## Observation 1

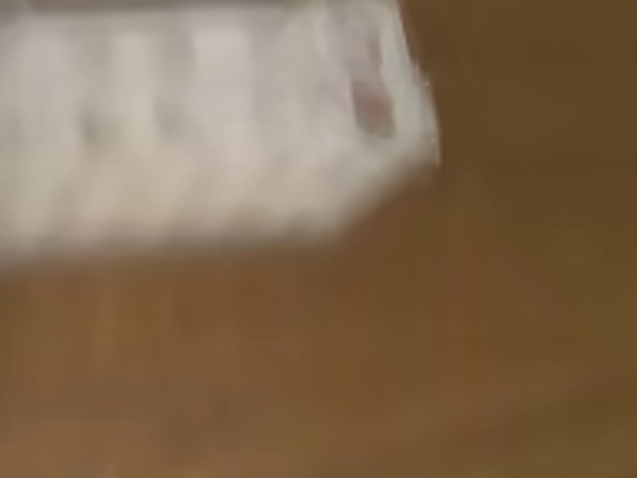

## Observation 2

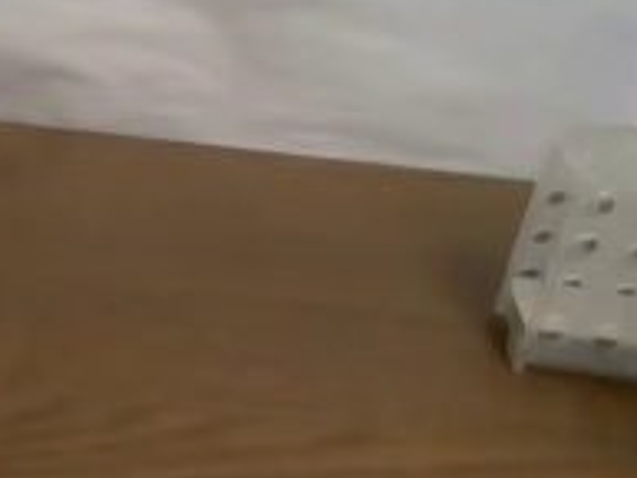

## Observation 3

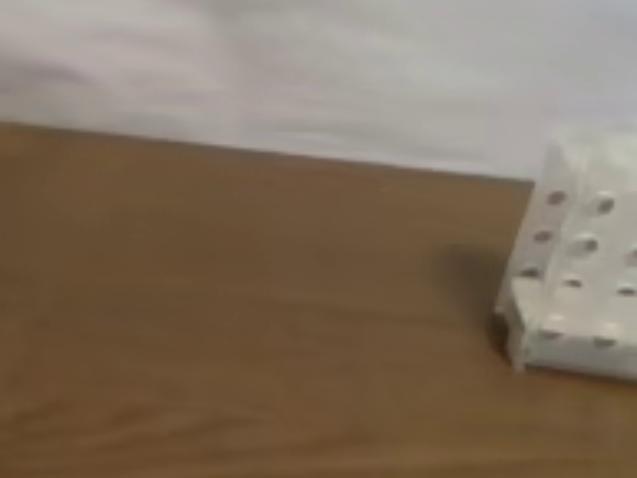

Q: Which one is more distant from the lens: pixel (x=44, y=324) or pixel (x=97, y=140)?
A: Pixel (x=97, y=140).
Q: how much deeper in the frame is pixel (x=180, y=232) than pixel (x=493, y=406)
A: 8.1 centimeters.
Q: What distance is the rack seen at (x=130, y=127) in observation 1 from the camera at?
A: 34.0 centimeters.
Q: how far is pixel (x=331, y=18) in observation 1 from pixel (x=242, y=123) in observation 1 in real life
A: 4.3 centimeters.
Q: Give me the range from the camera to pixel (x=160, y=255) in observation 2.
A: 51.8 centimeters.
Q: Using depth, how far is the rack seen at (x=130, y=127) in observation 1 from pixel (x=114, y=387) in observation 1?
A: 9.8 centimeters.
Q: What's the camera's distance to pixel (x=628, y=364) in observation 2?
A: 50.8 centimeters.
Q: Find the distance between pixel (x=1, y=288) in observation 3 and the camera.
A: 46.1 centimeters.
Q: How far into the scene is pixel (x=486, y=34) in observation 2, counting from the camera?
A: 63.5 centimeters.
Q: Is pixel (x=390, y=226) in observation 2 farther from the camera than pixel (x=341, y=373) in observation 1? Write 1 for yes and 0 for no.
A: 1
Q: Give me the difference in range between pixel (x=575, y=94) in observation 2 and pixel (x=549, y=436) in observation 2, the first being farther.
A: 20.4 centimeters.
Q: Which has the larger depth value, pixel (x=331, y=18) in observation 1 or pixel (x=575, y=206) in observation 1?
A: Pixel (x=575, y=206) in observation 1.
